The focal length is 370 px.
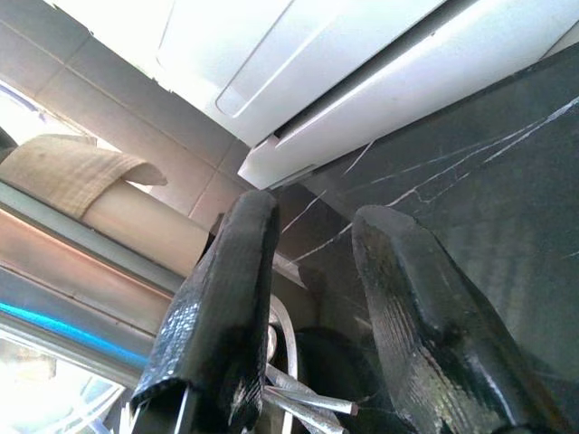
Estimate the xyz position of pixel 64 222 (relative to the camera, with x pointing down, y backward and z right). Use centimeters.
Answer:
(0.8, -28.2, -17.4)

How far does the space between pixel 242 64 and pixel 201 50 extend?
4.2cm

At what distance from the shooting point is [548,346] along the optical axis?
0.369 feet

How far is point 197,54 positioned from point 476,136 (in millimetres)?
268

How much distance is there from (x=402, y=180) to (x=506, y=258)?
95mm

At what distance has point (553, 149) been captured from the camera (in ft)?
0.488

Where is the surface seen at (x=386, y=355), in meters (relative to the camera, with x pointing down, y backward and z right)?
(0.029, -0.074, 0.021)

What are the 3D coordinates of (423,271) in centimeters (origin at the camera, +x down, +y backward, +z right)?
(1.1, -6.4, 2.4)

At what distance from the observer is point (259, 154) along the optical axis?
443mm

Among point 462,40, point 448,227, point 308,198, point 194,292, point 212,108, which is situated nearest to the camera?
point 194,292

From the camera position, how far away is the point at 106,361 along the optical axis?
29.2 centimetres

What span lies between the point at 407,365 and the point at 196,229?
0.378 m

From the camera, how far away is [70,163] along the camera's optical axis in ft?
1.167

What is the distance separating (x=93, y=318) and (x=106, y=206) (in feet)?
0.414

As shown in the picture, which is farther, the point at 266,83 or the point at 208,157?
the point at 208,157

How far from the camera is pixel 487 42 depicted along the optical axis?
21.8 centimetres

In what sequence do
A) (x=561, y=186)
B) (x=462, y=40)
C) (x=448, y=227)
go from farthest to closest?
(x=462, y=40) → (x=448, y=227) → (x=561, y=186)

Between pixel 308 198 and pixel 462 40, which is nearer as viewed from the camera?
pixel 462 40

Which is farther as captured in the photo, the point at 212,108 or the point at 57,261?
the point at 212,108

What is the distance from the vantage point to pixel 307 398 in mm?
126

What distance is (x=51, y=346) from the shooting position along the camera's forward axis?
27.9 centimetres

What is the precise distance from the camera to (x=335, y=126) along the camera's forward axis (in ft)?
1.114

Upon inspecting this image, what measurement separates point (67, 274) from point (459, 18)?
1.062 feet
